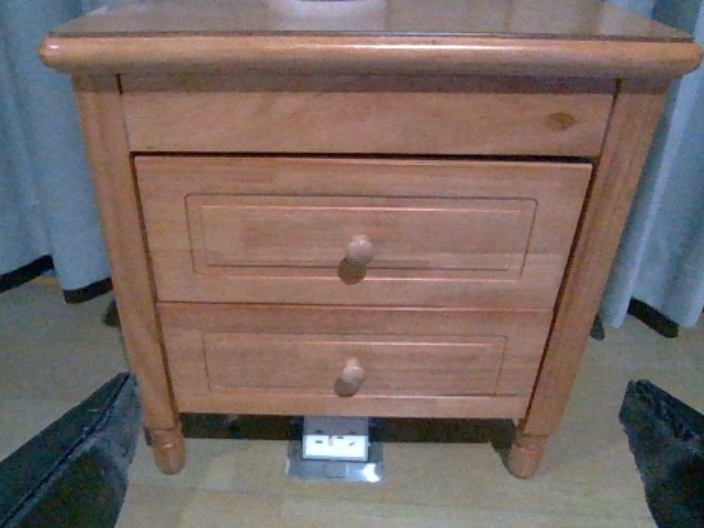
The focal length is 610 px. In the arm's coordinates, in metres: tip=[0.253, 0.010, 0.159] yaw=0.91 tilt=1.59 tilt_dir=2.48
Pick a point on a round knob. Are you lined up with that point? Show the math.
Round knob: pixel (359, 250)
Spot straight below the gripper: below the picture
Gap right in the picture ≈ 0.028 m
Gap up in the picture ≈ 0.371 m
Picture right, in the arm's axes = (cos(yaw), sin(yaw)) = (cos(0.91), sin(0.91)) = (0.614, 0.790)
Picture up, in the arm's axes = (-sin(yaw), cos(yaw)) = (-0.790, 0.614)
Move = gap right × picture right + gap up × picture up = 0.028 × (0.614, 0.790) + 0.371 × (-0.790, 0.614) = (-0.276, 0.250) m
Target = tip + move = (0.253, 0.010) + (-0.276, 0.250) = (-0.023, 0.260) m
Distance to move = √((-0.276)² + 0.250²) = 0.372 m
Lined up (within 0.02 m)? 0.372 ≥ 0.02, so no
